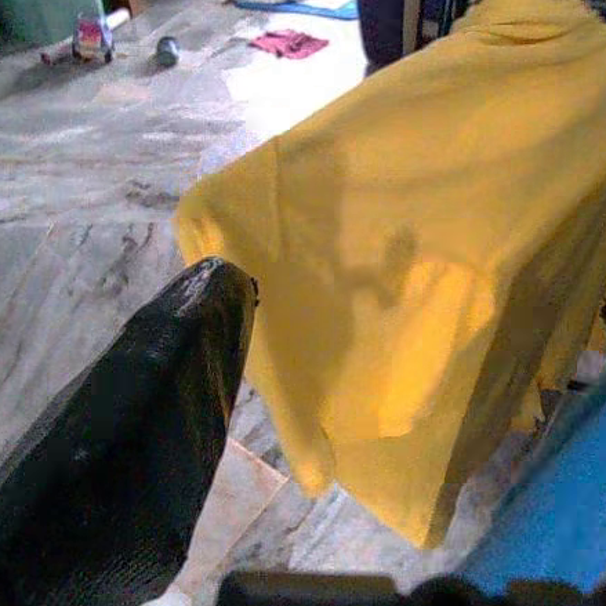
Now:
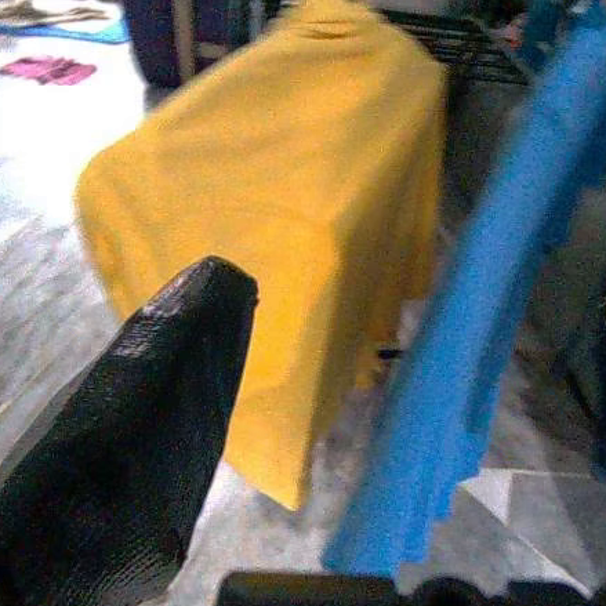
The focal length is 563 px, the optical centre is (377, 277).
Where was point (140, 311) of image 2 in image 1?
on the gripper
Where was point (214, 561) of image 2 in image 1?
hidden
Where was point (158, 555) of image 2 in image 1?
on the gripper
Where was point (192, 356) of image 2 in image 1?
on the gripper
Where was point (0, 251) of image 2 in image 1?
hidden
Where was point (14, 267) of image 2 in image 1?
hidden
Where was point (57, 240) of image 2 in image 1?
hidden
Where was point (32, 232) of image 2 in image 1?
hidden
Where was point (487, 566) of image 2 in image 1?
out of view
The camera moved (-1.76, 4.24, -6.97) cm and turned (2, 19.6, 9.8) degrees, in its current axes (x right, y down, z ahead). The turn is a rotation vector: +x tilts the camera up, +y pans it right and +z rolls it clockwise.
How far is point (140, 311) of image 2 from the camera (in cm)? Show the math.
In image 1: it moves with the camera, so can't triangulate
Depth by eye ≈ 7.7 cm
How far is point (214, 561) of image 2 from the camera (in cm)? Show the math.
In image 1: hidden, so can't triangulate
Depth by eye ≈ 77.2 cm
